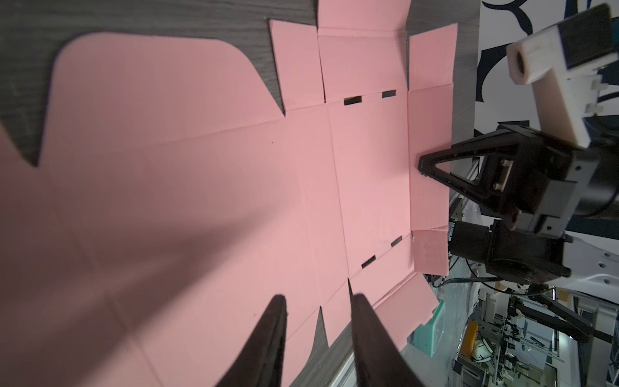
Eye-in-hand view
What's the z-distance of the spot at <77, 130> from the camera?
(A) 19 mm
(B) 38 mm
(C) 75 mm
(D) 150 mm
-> C
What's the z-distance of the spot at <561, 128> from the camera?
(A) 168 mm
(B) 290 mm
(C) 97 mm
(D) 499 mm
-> A
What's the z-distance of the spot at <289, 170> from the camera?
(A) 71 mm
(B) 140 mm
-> B
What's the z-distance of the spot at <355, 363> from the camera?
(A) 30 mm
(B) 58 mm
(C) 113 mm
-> B
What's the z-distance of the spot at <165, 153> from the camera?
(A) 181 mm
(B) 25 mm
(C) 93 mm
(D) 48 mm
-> C
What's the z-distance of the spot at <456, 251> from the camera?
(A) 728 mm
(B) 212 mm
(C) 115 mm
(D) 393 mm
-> D
